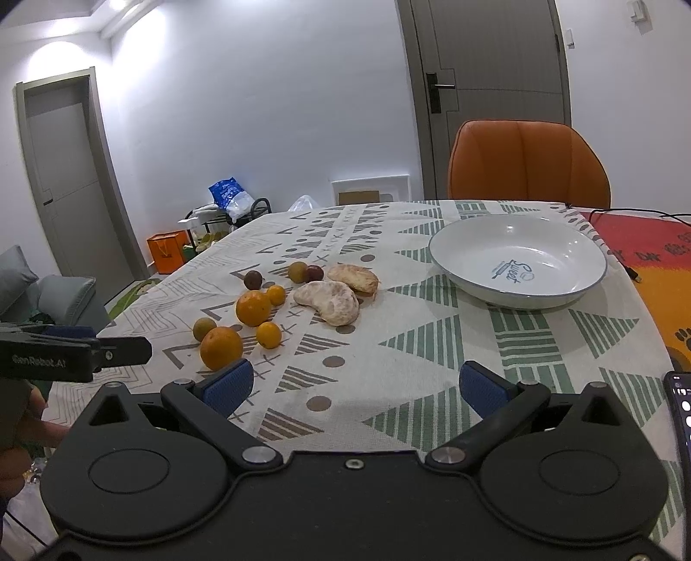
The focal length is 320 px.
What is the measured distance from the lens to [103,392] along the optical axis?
0.068m

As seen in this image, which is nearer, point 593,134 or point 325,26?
point 593,134

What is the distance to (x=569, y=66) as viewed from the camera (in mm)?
1117

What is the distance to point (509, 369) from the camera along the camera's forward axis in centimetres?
22.9

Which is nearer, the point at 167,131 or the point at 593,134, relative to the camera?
the point at 593,134

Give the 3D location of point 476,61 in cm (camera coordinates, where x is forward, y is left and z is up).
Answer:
(132.4, -64.7, 118.8)

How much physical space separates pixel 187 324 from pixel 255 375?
152 mm

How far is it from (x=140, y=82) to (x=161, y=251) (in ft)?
4.841

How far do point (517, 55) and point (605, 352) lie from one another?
69.40 inches

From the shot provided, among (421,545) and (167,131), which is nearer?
(421,545)

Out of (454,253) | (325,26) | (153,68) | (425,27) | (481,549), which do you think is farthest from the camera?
(153,68)

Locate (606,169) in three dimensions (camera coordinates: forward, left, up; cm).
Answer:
(104.6, -112.5, 51.6)

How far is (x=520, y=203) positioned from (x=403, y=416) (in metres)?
0.508

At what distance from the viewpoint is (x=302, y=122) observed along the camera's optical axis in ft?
5.742

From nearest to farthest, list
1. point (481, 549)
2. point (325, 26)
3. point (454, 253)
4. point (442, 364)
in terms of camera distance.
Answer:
1. point (481, 549)
2. point (442, 364)
3. point (454, 253)
4. point (325, 26)

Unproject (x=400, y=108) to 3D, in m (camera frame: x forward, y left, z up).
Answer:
(1.579, -0.248, 0.971)

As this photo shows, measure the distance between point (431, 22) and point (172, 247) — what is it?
7.851 feet

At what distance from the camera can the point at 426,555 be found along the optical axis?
3.3 centimetres

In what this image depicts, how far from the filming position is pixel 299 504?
0.143 feet

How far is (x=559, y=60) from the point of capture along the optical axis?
1154 mm

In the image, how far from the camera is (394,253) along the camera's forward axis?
0.425 meters

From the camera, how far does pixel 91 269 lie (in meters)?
2.020

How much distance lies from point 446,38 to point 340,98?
2.310 ft
